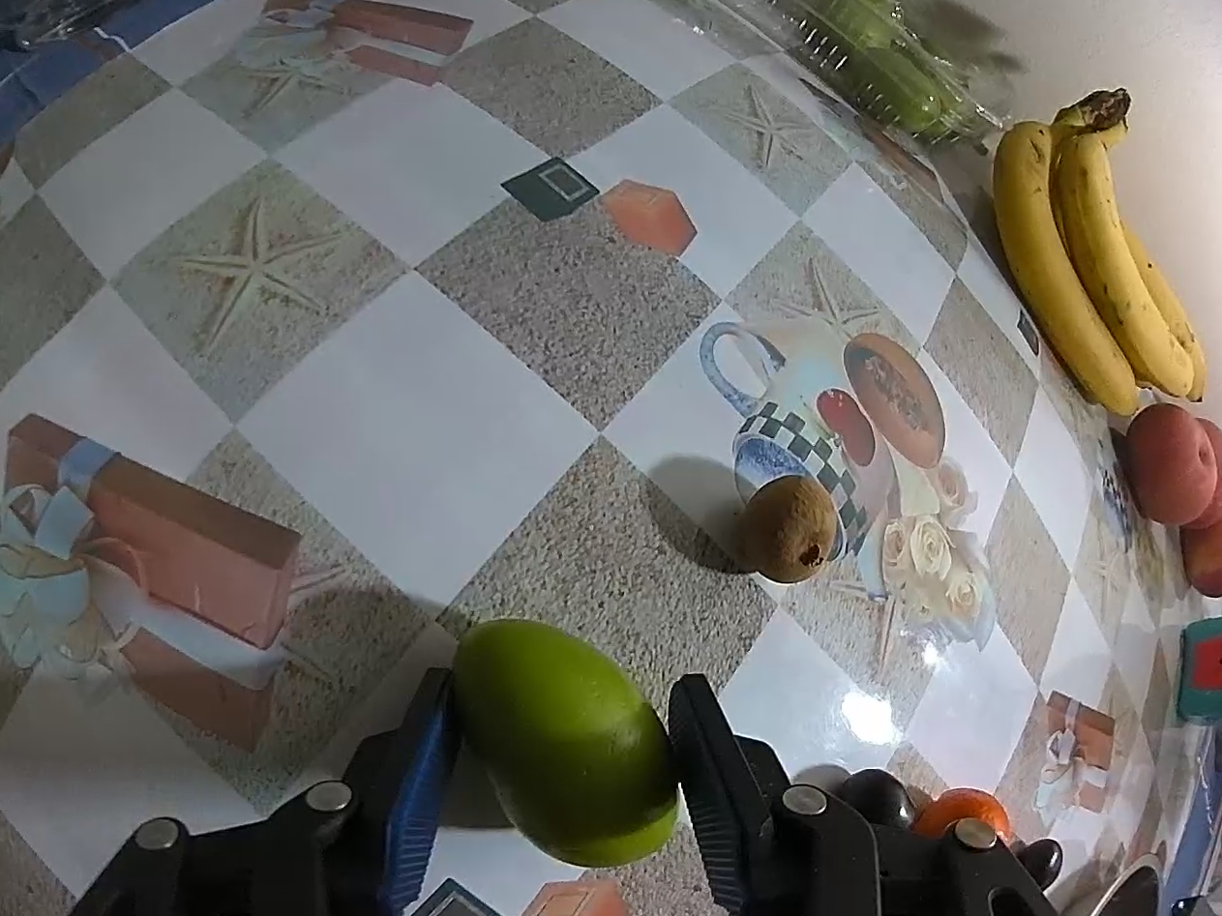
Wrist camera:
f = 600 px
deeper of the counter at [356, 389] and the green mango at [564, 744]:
the counter
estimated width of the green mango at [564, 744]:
3 cm
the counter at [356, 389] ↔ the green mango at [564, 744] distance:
9 cm
